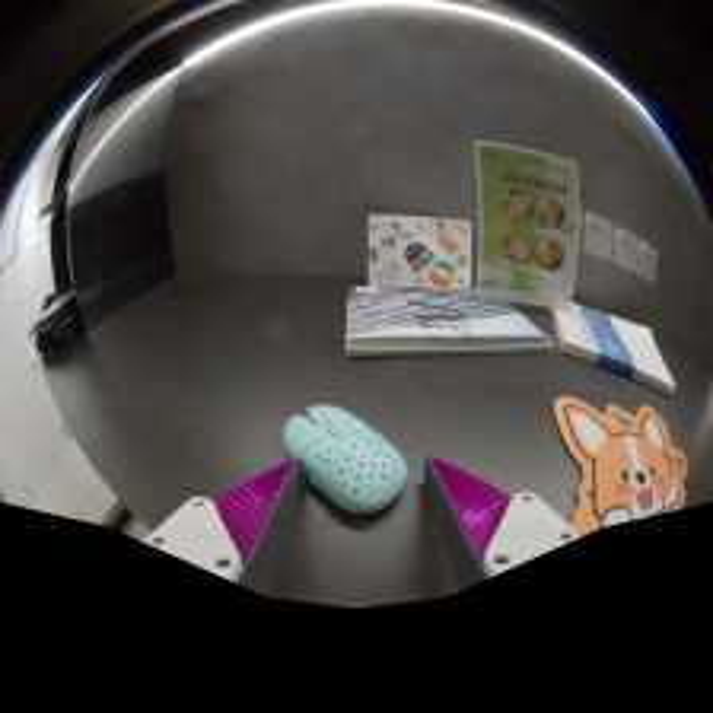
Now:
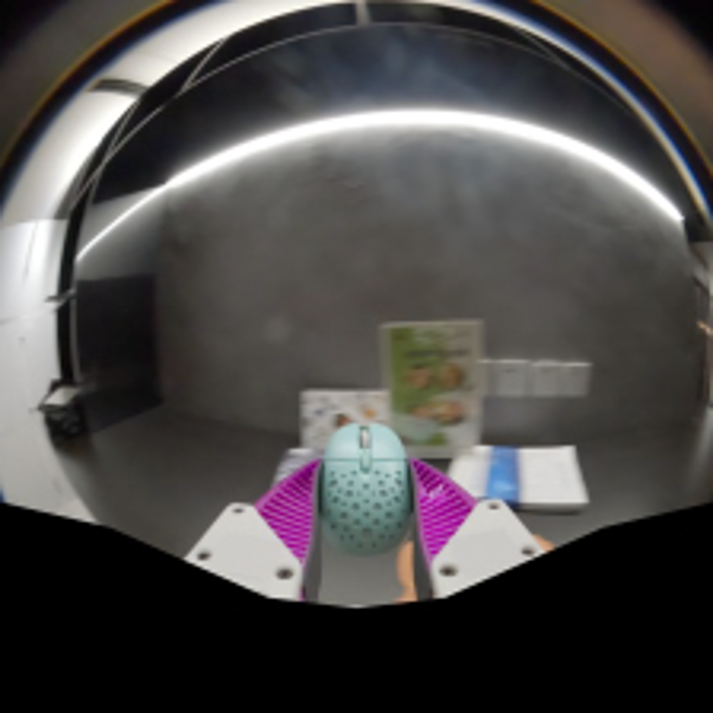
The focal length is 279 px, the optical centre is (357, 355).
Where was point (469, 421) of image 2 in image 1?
[566, 268]
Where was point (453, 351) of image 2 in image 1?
[552, 185]
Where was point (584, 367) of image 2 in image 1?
[653, 254]
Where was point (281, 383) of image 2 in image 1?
[334, 214]
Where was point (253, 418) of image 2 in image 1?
[294, 264]
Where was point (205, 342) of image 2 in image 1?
[232, 185]
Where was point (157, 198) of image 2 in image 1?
[169, 81]
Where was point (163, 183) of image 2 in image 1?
[177, 65]
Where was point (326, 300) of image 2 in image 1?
[394, 120]
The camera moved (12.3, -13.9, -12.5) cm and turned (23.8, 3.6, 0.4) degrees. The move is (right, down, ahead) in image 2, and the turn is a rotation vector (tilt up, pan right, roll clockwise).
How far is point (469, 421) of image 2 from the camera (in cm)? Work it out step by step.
Match in image 1: (566, 268)
Lens distortion: too large to triangulate
Estimated depth ≈ 58.4 cm
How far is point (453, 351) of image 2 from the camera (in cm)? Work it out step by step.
Match in image 1: (552, 185)
Lens distortion: too large to triangulate
Estimated depth ≈ 57.4 cm
